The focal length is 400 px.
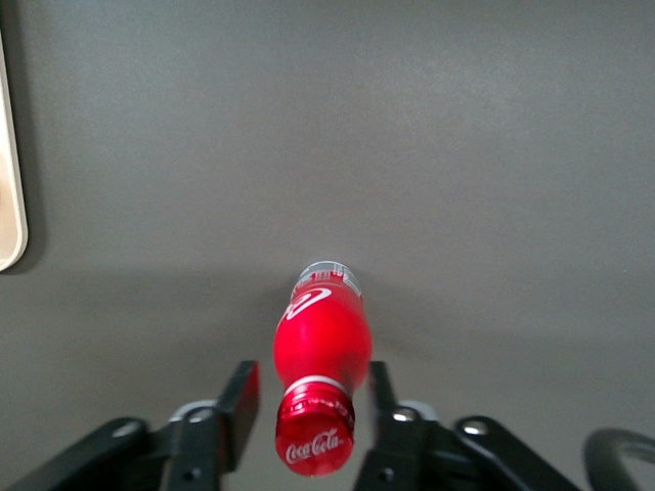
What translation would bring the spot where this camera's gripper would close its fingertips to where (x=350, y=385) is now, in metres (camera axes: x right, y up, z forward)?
(0.017, -0.002, 0.002)

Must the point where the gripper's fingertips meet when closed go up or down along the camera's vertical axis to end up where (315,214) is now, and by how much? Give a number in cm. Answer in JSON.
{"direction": "up", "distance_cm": 7.7}

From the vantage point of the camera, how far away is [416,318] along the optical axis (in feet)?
1.023

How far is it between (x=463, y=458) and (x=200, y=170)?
262mm

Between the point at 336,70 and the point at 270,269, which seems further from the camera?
the point at 270,269

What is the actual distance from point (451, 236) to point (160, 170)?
226 mm

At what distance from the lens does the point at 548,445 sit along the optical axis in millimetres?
330

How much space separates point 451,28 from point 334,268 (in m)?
0.192

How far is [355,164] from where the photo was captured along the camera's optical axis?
293 millimetres

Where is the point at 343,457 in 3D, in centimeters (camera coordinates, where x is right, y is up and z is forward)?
(0.4, -7.1, 13.1)

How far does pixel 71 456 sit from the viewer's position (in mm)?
94

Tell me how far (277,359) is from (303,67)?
0.681 ft

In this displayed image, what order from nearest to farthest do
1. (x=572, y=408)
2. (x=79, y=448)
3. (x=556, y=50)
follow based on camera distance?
(x=79, y=448)
(x=556, y=50)
(x=572, y=408)

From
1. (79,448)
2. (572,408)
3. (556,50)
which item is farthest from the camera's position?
(572,408)

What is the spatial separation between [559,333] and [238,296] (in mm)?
257

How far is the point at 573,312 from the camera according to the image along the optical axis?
12.24 inches

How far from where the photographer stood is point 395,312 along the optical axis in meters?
0.311

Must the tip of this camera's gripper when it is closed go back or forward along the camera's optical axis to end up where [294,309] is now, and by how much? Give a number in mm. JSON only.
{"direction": "forward", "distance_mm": 46}

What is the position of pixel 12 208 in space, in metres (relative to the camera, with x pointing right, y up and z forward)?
(-0.240, 0.028, 0.293)

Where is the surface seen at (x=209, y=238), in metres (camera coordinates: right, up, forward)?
(-0.094, 0.005, 0.302)

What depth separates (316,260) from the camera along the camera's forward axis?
1.000 feet

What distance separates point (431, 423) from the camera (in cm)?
10.3

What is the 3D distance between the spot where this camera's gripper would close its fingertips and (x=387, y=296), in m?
0.163

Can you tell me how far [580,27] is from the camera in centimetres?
27.7

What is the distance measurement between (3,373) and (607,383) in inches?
19.51

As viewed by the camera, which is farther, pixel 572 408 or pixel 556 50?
pixel 572 408

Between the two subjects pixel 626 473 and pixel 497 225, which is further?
pixel 626 473
